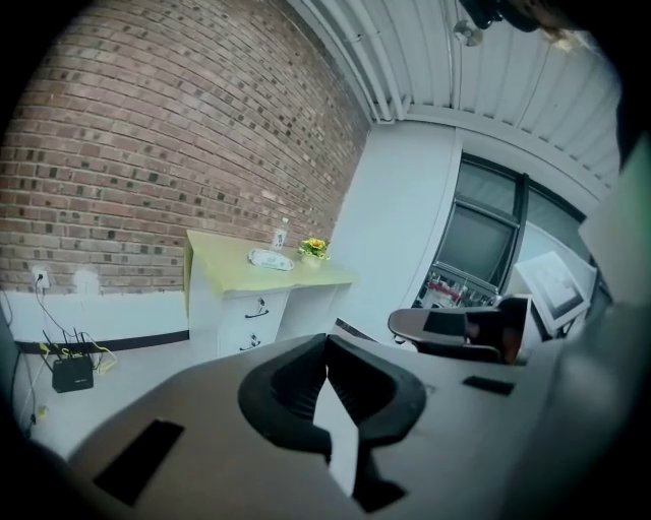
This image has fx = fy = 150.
<question>Compared with the spot at pixel (329, 124), is the spot at pixel (392, 212) farther from the camera? True or false?</question>
<answer>True</answer>
<question>Kindly provide the distance between the spot at pixel (196, 277) and the spot at pixel (310, 242).</question>
<answer>Approximately 2.1 feet</answer>
<question>Is the spot at pixel (310, 242) nearer to the camera than the spot at pixel (420, 253), or the other way round?</question>
<answer>The spot at pixel (310, 242)</answer>
<question>What's the z-distance of the spot at pixel (375, 183) from the camera?</question>
<answer>Approximately 5.4 feet</answer>
<question>Who's farther from the camera here, the spot at pixel (196, 277) or the spot at pixel (394, 128)?</question>
<answer>The spot at pixel (394, 128)</answer>
<question>How far would I have to move to get from the spot at pixel (392, 212) to the spot at pixel (420, 253) in a straight line?</question>
<answer>Approximately 1.7 feet</answer>
